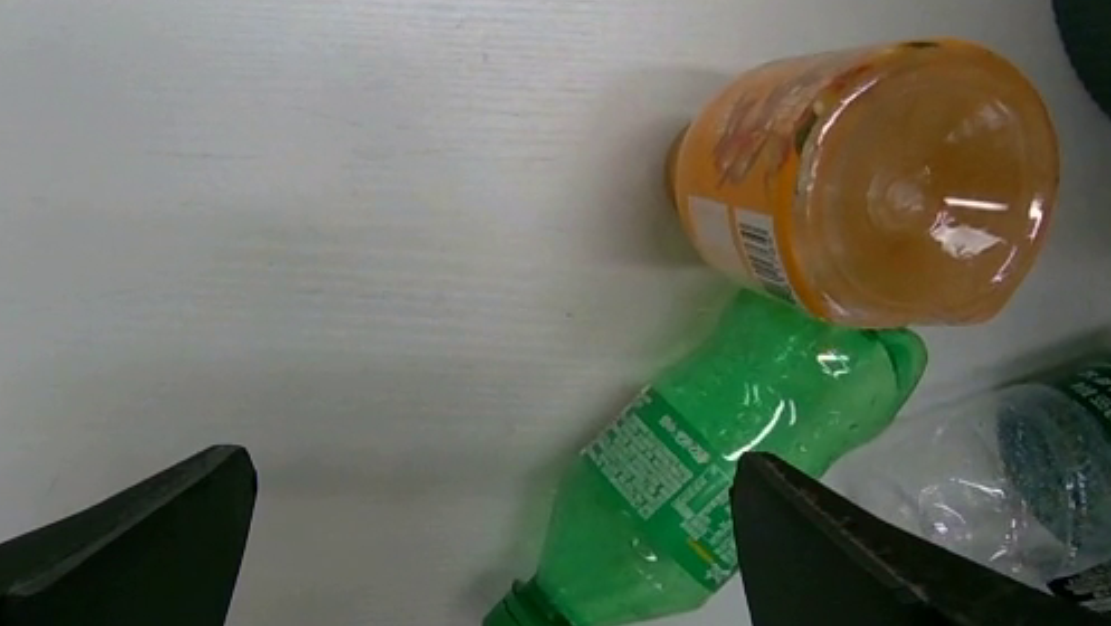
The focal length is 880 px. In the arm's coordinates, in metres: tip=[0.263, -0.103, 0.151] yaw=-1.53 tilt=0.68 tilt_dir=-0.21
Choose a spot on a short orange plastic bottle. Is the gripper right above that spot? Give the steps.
Short orange plastic bottle: pixel (872, 184)
Spot straight below the gripper: (420, 323)
Error right in the image ≈ 0.082 m
Error up in the image ≈ 0.047 m
Image right, in the arm's axes = (cos(yaw), sin(yaw)) = (cos(-1.53), sin(-1.53)) = (0.041, -0.999)
Image up, in the arm's axes = (-sin(yaw), cos(yaw)) = (0.999, 0.041)
Move = error right × image right + error up × image up = 0.082 × (0.041, -0.999) + 0.047 × (0.999, 0.041) = (0.050, -0.080) m
New position = tip + move = (0.263, -0.103) + (0.050, -0.080) = (0.313, -0.183) m
Length of the move = √(0.050² + (-0.080)²) = 0.094 m
Lined up (within 0.02 m)? 0.094 ≥ 0.02, so no
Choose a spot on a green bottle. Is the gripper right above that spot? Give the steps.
Green bottle: pixel (783, 383)
Spot straight below the gripper: (420, 323)
Error right in the image ≈ 0.100 m
Error up in the image ≈ -0.011 m
Image right, in the arm's axes = (cos(yaw), sin(yaw)) = (cos(-1.53), sin(-1.53)) = (0.041, -0.999)
Image up, in the arm's axes = (-sin(yaw), cos(yaw)) = (0.999, 0.041)
Move = error right × image right + error up × image up = 0.100 × (0.041, -0.999) + (-0.011) × (0.999, 0.041) = (-0.007, -0.100) m
New position = tip + move = (0.263, -0.103) + (-0.007, -0.100) = (0.256, -0.203) m
Length of the move = √((-0.007)² + (-0.100)²) = 0.100 m
Lined up (within 0.02 m)? 0.100 ≥ 0.02, so no
